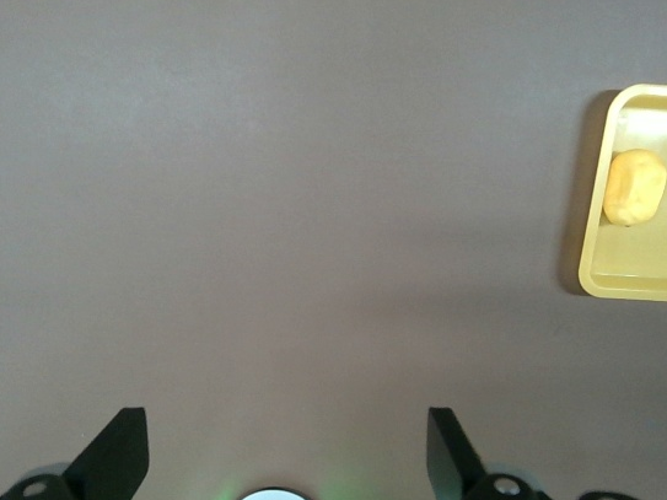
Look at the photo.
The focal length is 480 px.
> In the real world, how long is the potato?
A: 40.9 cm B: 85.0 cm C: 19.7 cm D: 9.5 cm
D
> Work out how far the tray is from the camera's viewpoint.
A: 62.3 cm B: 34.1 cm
A
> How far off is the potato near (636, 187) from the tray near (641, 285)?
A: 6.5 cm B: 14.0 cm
B
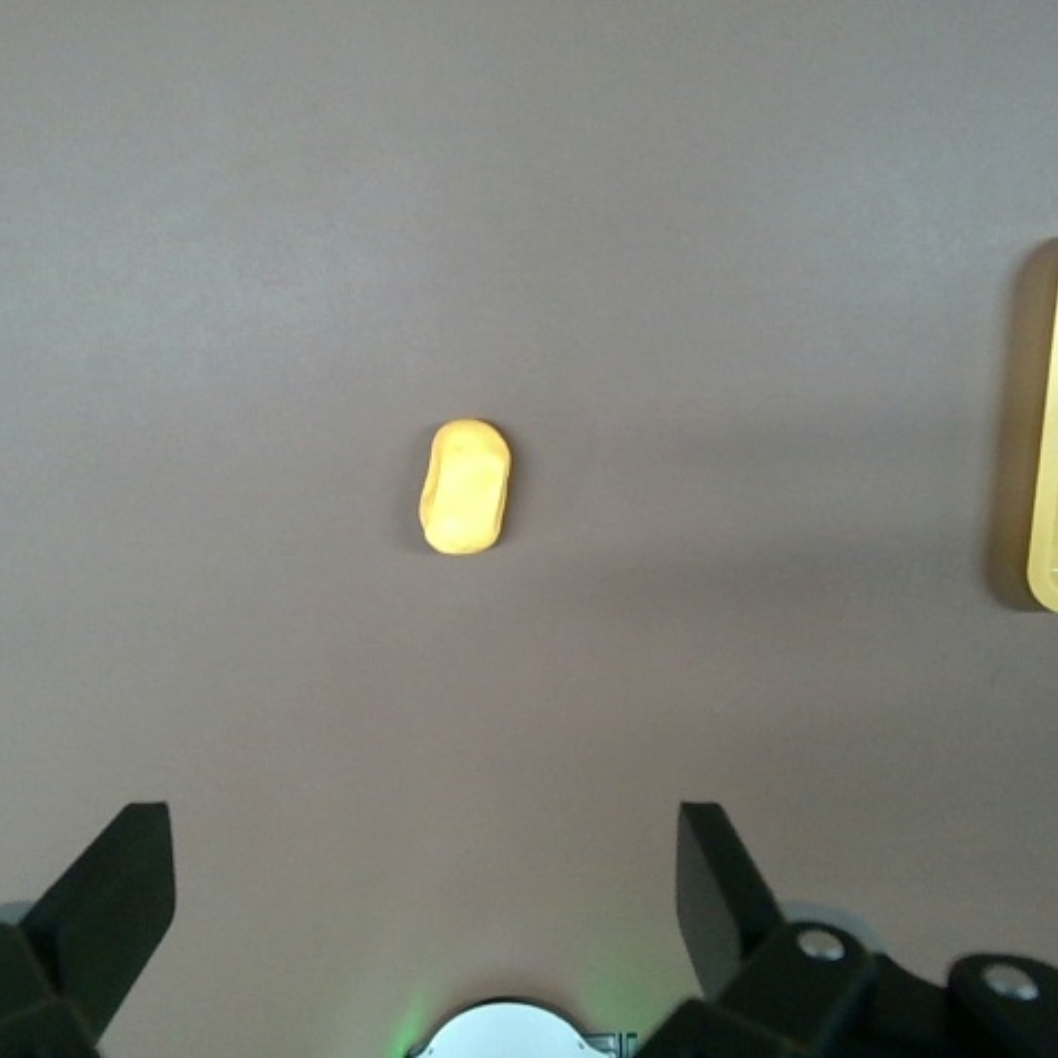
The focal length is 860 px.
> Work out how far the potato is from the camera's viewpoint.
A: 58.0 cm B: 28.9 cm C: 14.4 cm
A
